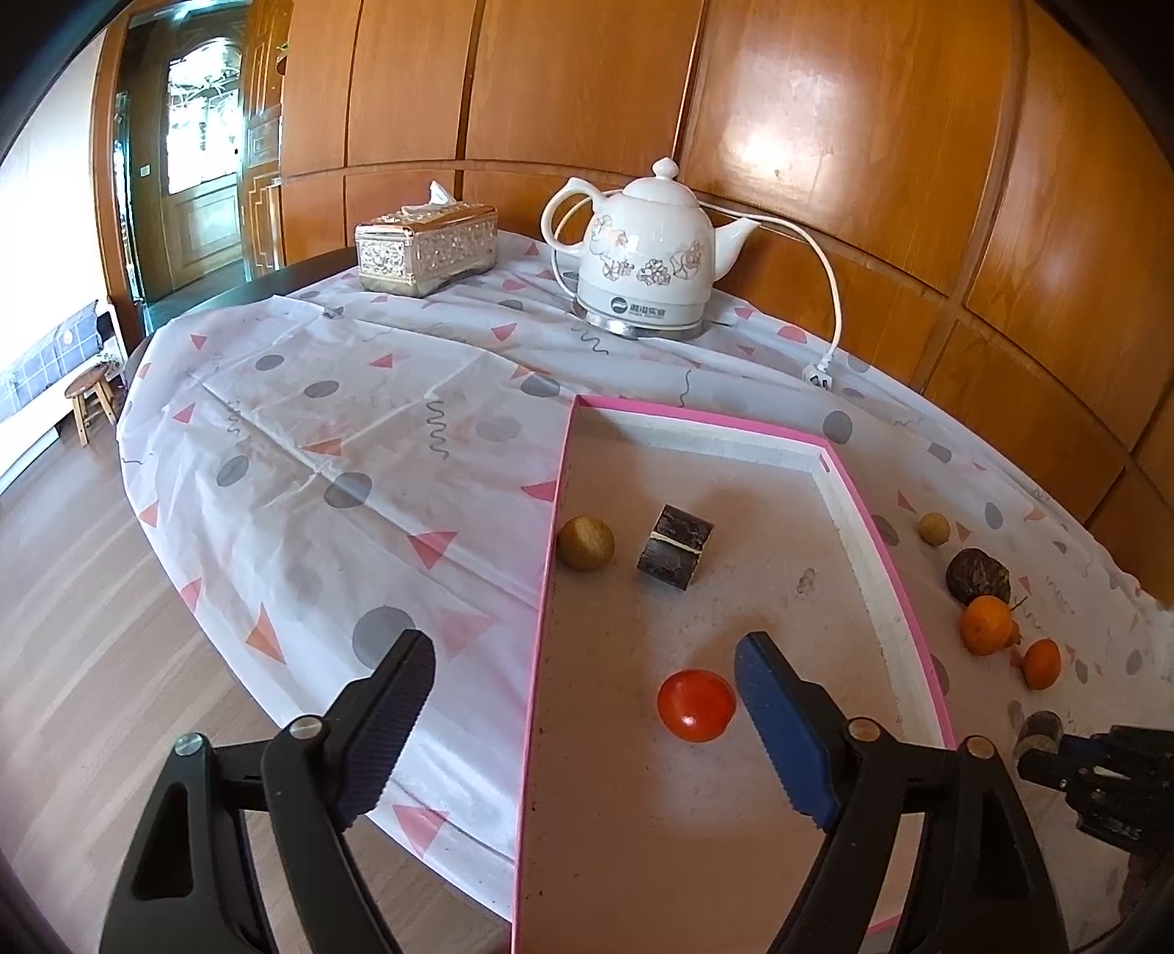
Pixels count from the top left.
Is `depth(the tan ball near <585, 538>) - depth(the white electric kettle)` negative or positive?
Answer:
Negative.
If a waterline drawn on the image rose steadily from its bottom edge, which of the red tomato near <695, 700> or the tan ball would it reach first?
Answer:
The red tomato.
